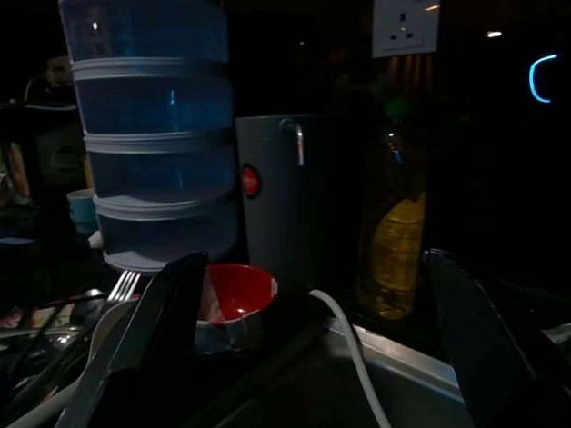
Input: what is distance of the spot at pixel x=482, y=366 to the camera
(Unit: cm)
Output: 7.8 centimeters, roughly.
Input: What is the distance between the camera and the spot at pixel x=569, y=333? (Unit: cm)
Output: Its depth is about 32.5 centimeters.
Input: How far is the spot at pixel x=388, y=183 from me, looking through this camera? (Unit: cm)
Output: It's 43.5 centimeters away.
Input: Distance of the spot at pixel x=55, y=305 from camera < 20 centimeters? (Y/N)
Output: N
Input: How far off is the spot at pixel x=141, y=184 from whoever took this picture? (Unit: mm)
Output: Maybe 611 millimeters.
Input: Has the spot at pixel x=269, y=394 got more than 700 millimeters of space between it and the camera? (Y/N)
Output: N
